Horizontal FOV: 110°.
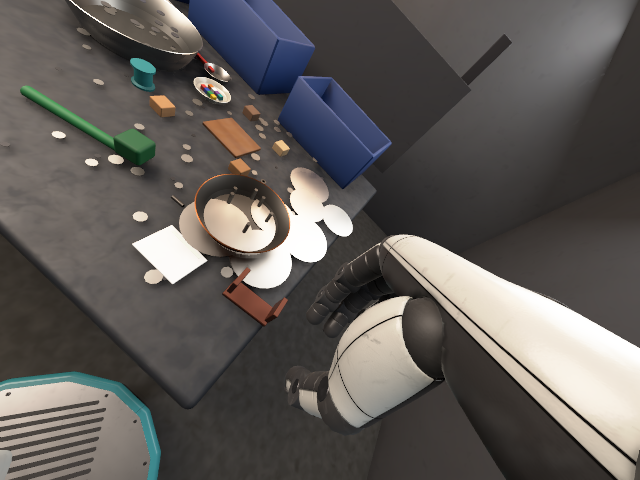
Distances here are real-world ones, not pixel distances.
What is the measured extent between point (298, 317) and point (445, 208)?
1.624m

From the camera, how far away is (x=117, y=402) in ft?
2.240

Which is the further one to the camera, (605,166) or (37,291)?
(605,166)

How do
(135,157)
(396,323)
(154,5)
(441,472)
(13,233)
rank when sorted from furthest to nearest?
(441,472), (154,5), (135,157), (13,233), (396,323)

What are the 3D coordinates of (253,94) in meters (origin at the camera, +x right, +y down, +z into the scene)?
(-0.304, -0.666, 1.034)

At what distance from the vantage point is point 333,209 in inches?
36.19

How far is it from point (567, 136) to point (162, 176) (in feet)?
7.456

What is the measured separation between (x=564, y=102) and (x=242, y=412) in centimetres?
253.4

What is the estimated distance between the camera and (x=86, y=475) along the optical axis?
59.3cm

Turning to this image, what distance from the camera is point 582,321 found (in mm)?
67

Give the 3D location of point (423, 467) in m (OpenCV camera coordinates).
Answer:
(0.478, 1.050, 1.043)

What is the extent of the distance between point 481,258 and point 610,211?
0.741 m

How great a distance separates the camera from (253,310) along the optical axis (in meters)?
0.548

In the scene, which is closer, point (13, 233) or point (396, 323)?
point (396, 323)

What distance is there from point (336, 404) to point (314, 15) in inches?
63.44

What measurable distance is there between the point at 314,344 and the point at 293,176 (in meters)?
1.039

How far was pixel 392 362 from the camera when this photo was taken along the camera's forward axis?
9.2cm

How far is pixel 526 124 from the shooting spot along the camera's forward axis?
5.046 ft

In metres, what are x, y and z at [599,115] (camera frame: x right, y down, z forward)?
(1.694, -0.755, 1.369)

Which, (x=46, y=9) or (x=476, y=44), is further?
(x=476, y=44)

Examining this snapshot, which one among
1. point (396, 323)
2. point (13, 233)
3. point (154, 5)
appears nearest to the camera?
point (396, 323)

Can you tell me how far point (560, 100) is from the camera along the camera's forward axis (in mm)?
1413

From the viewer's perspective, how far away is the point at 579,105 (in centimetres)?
138.7
